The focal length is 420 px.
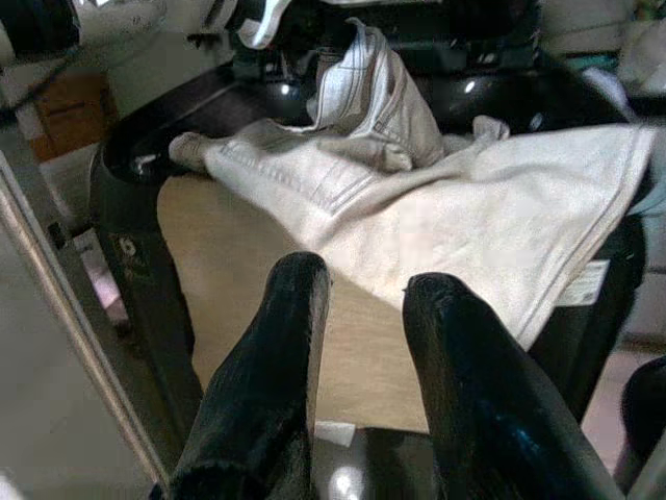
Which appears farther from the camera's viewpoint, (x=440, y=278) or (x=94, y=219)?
(x=94, y=219)

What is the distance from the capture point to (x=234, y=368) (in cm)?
6.3

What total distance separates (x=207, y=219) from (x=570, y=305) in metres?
0.348

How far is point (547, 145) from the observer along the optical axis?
1.202 ft

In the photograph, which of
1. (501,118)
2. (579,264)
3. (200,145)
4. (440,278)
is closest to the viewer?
(440,278)

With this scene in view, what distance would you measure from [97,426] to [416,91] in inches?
24.20

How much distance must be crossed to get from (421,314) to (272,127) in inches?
14.11

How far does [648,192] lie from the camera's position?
0.326m

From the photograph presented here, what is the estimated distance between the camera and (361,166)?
1.171ft

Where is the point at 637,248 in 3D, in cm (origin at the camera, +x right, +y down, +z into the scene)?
(24.6, 0.5, 33.7)

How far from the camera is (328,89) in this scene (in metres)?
0.378

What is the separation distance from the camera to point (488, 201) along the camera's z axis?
1.117ft

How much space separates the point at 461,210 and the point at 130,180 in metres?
0.349

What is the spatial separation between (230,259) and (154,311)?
17.3 cm

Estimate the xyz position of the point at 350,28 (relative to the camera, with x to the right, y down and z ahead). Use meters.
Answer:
(0.015, -0.187, 0.367)

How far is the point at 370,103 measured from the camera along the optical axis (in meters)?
0.378

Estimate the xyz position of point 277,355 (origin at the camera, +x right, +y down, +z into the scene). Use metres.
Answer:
(-0.008, 0.017, 0.064)

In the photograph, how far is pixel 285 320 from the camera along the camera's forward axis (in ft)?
0.232

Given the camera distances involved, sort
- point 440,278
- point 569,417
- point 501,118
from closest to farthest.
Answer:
point 569,417
point 440,278
point 501,118

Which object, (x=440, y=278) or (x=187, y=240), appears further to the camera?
(x=187, y=240)

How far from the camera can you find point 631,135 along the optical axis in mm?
324

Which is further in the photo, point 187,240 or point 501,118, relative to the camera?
point 501,118

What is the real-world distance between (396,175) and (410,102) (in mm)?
83
